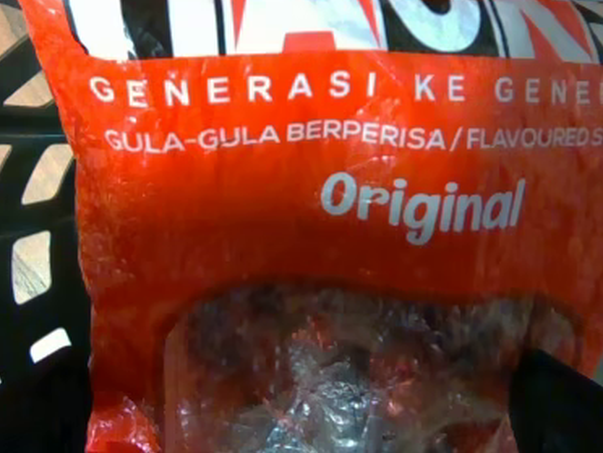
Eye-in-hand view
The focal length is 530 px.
end effector line-up move for the red snack packet at (365,77) (metres; use signs: + is right and down):
[0.010, -0.056]
